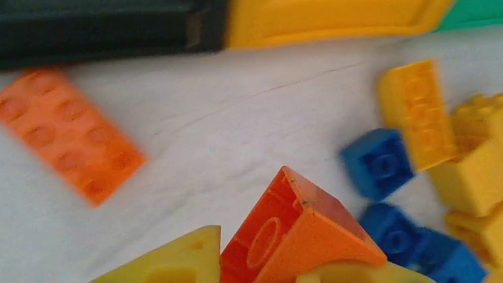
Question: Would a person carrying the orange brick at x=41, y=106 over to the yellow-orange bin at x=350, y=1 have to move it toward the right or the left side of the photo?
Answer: Right.

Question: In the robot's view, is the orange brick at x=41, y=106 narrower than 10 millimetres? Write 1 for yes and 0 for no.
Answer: 0

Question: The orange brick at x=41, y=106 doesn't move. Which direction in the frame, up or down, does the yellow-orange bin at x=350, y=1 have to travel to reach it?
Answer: Down.

